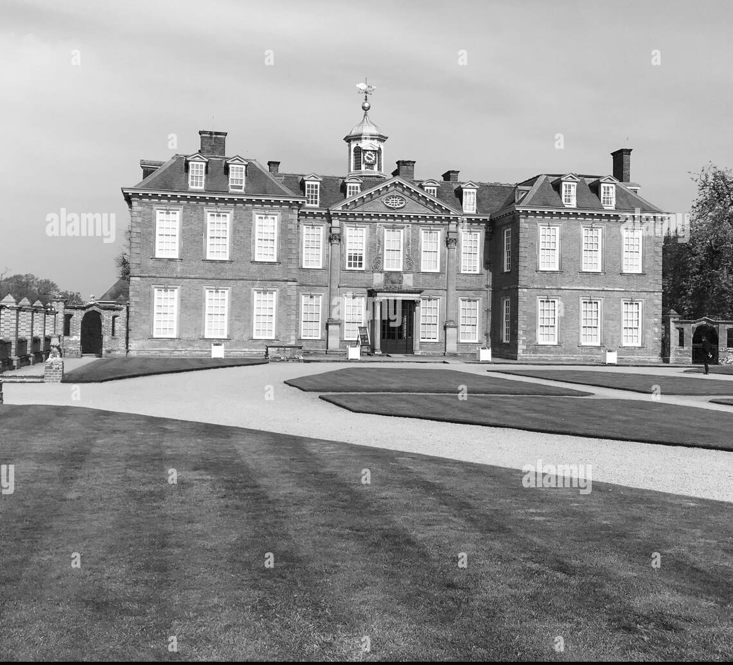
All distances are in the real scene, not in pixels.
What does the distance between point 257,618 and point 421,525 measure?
2.89 meters

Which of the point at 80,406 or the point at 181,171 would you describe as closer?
the point at 80,406

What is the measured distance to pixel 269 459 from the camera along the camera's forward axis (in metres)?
11.9

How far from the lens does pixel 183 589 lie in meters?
6.15

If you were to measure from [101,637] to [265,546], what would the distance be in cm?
224

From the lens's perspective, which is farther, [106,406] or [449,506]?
[106,406]

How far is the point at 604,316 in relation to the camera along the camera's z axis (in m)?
48.3

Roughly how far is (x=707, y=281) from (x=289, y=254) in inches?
1302

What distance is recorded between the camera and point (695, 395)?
2490 cm

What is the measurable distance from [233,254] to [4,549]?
37852mm

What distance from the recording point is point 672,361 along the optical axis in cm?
4760

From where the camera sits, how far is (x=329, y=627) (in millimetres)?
5471

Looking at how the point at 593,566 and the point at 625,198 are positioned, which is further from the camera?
the point at 625,198

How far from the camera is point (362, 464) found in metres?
11.7

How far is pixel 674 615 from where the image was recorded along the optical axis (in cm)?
586

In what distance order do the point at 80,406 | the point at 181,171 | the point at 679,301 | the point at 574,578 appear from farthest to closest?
the point at 679,301, the point at 181,171, the point at 80,406, the point at 574,578

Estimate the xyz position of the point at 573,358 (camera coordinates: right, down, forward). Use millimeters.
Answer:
(12346, 1557, 47733)

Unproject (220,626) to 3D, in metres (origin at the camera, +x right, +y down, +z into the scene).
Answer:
(-1.01, 2.02, 5.48)

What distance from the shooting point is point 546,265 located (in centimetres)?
4750

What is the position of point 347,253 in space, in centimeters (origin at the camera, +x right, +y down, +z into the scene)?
(-112, -471, 4779)

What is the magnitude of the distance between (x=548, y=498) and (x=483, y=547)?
2580 mm

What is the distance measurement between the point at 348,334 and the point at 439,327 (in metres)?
5.69
